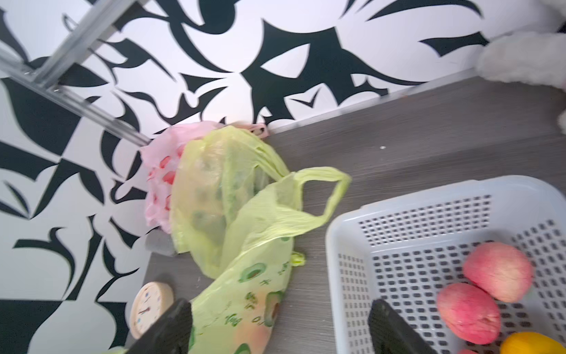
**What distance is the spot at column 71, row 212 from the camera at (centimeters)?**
Roughly 63.0 cm from the viewpoint.

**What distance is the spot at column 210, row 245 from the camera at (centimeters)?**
Roughly 57.4 cm from the viewpoint.

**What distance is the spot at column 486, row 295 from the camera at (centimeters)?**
Roughly 27.8 cm from the viewpoint.

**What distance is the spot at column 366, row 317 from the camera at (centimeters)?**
Roughly 31.7 cm from the viewpoint.

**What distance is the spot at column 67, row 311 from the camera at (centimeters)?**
Roughly 59.4 cm from the viewpoint.

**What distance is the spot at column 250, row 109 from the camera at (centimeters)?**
Roughly 64.1 cm from the viewpoint.

